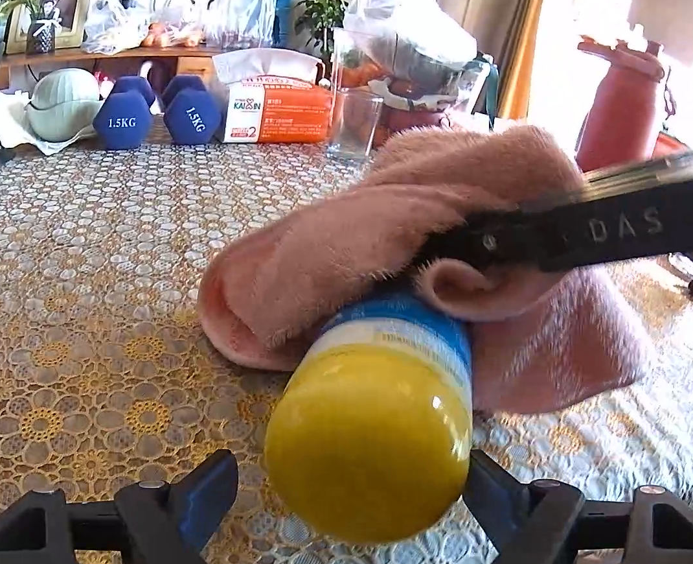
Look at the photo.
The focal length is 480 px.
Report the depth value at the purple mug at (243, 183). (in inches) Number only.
no purple mug in view
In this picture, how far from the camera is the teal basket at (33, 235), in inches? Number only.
not in frame
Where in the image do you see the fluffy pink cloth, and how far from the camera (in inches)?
(356, 222), 6.7 in
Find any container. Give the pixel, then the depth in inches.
(369, 429), 4.2 in
